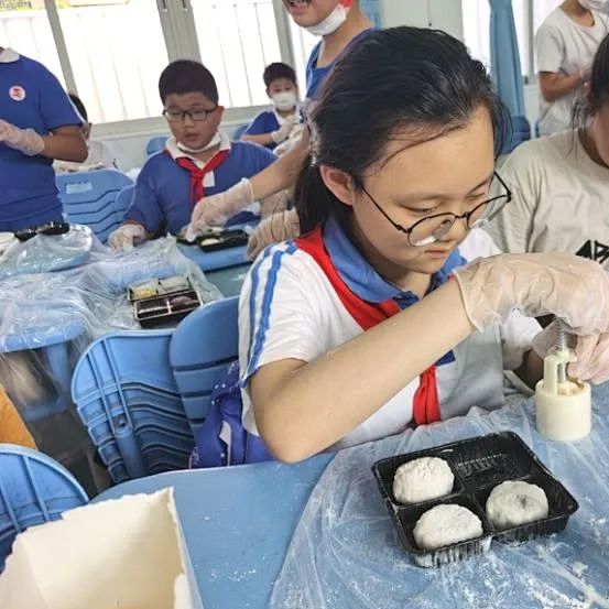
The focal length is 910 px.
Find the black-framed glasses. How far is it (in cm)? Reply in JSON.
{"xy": [448, 218], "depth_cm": 97.3}
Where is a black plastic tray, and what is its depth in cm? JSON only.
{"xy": [474, 493], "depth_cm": 85.9}
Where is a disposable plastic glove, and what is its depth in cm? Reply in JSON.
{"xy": [542, 291], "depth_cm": 94.3}
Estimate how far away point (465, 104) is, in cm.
96.2
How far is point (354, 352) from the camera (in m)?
0.90
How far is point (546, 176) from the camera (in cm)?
135.8
